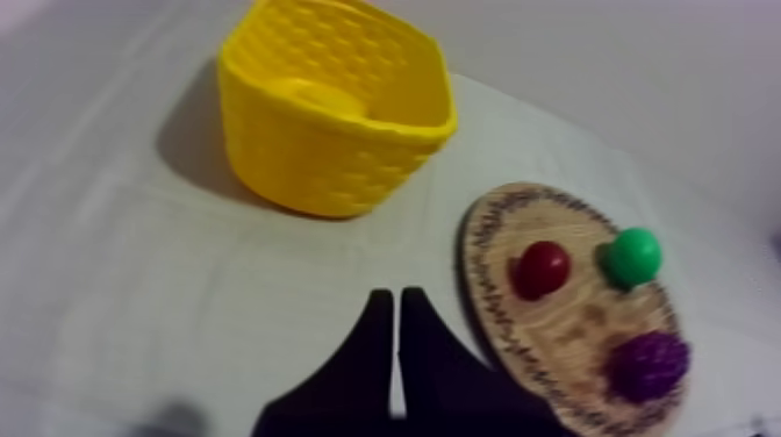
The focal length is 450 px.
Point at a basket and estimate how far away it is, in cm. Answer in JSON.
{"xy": [315, 169], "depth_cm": 33.2}
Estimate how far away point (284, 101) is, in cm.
28.3
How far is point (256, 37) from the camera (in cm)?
39.9
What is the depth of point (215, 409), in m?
0.239
